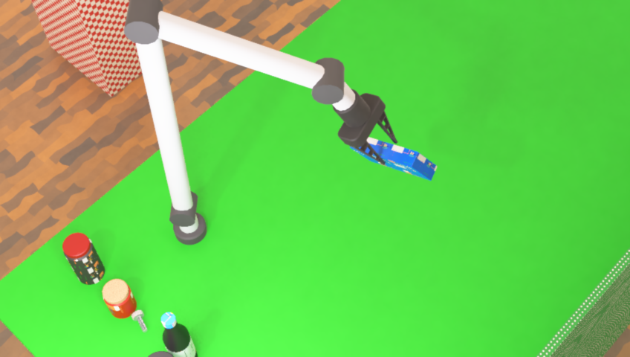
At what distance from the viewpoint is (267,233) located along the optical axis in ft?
7.732

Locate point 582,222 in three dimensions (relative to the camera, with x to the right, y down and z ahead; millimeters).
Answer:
(676, 112, 2333)

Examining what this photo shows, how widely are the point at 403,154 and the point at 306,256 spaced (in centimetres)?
46.8

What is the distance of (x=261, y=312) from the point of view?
88.22 inches

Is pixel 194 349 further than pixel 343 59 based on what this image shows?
No

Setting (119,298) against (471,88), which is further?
(471,88)

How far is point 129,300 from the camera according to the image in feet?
7.217

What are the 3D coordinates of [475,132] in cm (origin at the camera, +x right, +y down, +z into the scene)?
(43.2, -12.3, 249.6)

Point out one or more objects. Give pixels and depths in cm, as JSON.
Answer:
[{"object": "jar", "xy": [119, 298], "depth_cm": 217.1}]

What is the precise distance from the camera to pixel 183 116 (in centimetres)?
348.5

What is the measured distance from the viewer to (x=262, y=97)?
8.510ft

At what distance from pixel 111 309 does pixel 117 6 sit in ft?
4.679

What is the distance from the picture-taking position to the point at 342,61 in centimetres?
265.0

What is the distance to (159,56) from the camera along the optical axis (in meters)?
1.764

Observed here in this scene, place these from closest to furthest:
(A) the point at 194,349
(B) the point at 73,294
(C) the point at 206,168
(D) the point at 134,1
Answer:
(D) the point at 134,1, (A) the point at 194,349, (B) the point at 73,294, (C) the point at 206,168

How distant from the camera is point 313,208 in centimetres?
239.1

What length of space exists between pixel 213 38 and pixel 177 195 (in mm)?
563

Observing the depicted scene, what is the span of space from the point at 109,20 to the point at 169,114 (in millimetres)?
1498
